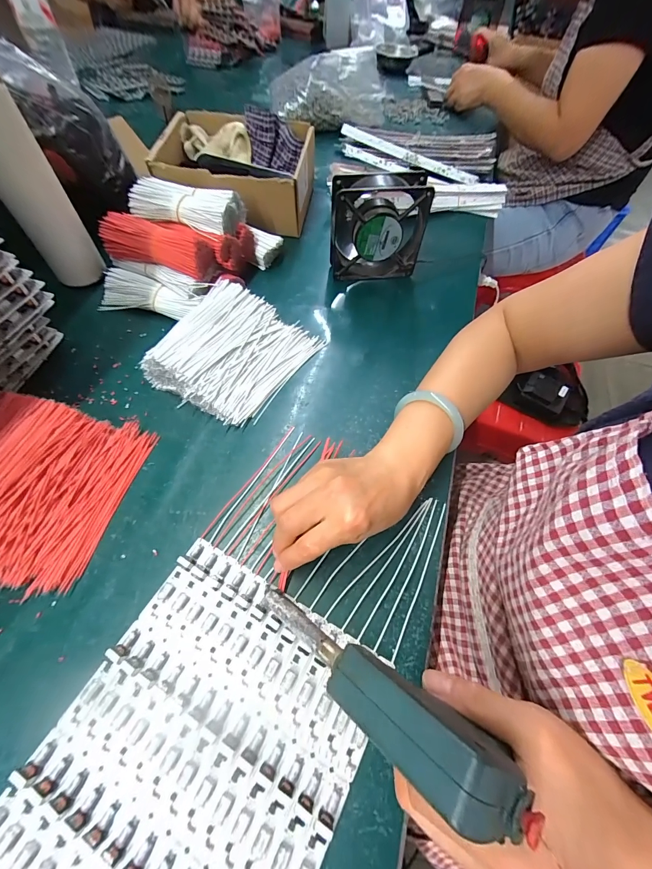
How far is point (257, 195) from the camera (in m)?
0.48
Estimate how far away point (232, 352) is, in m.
0.37
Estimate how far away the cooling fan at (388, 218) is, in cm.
44.9
